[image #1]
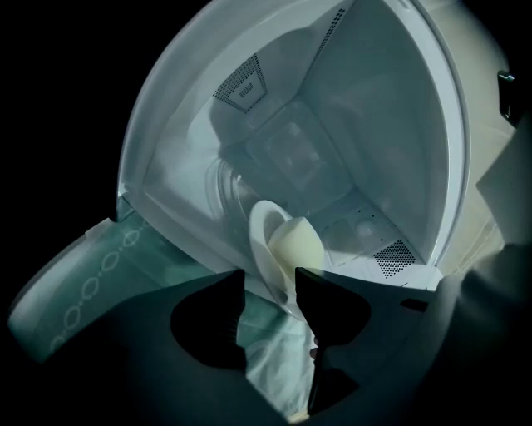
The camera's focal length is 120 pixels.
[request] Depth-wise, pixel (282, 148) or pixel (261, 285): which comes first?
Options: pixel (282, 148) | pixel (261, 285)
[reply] pixel (261, 285)
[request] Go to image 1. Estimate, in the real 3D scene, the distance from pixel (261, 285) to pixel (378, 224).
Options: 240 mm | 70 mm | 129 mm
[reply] 240 mm
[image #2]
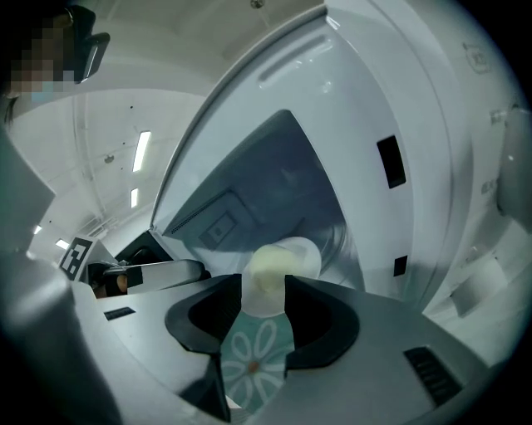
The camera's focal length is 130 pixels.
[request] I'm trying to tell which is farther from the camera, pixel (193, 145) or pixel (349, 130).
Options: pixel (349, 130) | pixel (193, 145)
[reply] pixel (193, 145)
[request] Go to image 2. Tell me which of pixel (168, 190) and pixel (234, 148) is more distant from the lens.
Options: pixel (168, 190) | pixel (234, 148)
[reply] pixel (168, 190)
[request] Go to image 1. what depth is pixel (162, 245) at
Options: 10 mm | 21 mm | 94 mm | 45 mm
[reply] 94 mm
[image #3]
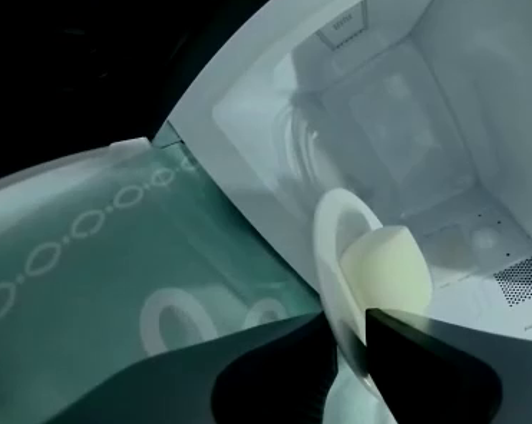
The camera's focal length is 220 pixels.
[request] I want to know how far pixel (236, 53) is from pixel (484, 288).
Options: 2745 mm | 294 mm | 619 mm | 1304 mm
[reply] 294 mm
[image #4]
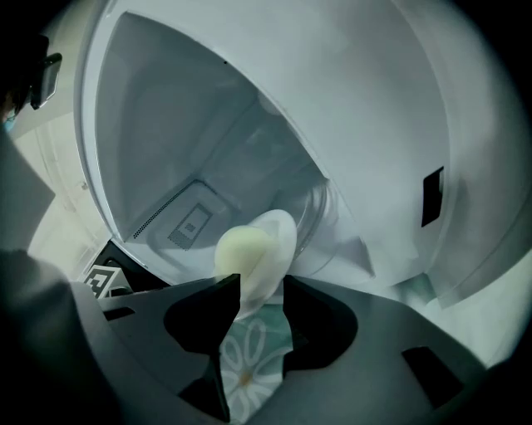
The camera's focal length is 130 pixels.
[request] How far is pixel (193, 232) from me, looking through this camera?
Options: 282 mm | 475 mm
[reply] 282 mm
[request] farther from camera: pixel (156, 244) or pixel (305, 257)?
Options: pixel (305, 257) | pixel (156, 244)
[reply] pixel (156, 244)
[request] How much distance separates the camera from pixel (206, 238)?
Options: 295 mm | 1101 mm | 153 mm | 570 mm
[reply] 295 mm
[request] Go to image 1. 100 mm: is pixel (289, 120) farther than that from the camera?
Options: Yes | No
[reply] Yes
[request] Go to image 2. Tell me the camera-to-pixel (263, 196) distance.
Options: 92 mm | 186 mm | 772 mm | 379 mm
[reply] 379 mm
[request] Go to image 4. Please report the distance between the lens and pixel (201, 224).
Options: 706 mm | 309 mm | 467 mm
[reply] 309 mm
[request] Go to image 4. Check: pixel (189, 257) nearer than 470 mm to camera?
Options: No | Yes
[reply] Yes
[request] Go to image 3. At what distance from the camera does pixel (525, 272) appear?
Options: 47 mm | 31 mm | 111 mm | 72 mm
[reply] 111 mm
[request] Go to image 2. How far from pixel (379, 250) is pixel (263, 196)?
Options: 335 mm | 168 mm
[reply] 335 mm
